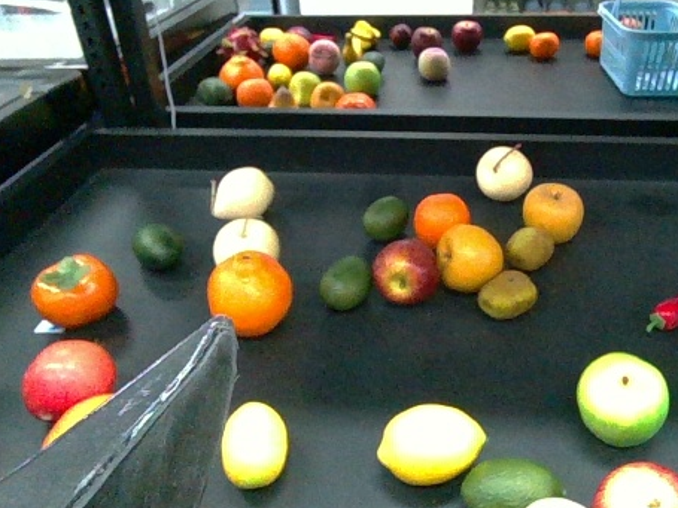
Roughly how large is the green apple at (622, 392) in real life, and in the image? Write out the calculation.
Actual span ≈ 8.3 cm
Edges: (622, 353), (622, 446)
Span in the image = 446 - 353 = 93 px
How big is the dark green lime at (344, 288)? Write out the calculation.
Actual span ≈ 6.4 cm
Edges: (344, 258), (344, 310)
Span in the image = 310 - 258 = 52 px
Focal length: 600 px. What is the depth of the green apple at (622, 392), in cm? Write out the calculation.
Distance = focal length * actual span / span in the image = 600 * 8.3 / 93 = 53.5 cm
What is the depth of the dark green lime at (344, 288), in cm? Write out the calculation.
Distance = focal length * actual span / span in the image = 600 * 6.4 / 52 = 73.8 cm
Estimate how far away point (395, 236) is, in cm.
85.2
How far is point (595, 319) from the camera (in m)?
0.707
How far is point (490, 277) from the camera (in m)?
0.727
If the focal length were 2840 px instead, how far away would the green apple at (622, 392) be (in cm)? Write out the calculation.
Distance = focal length * actual span / span in the image = 2840 * 8.3 / 93 = 253.5 cm
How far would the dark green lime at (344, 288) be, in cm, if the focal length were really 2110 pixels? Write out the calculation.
Distance = focal length * actual span / span in the image = 2110 * 6.4 / 52 = 259.7 cm
